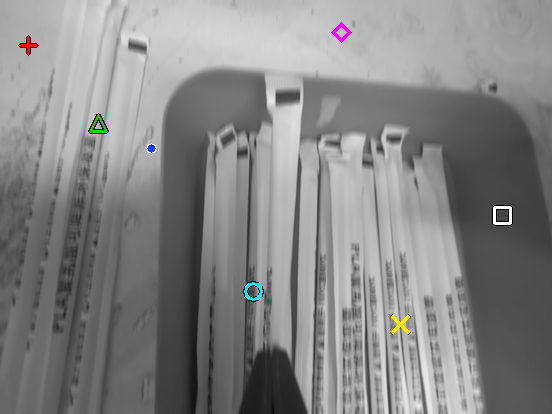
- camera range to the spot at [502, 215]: 13.7 cm
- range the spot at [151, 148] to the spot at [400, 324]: 16.5 cm
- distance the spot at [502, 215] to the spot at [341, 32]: 14.9 cm
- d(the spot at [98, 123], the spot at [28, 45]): 5.3 cm
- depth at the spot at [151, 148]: 12.8 cm
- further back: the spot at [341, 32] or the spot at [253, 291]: the spot at [341, 32]
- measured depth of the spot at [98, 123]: 12.5 cm
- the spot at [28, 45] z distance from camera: 12.5 cm
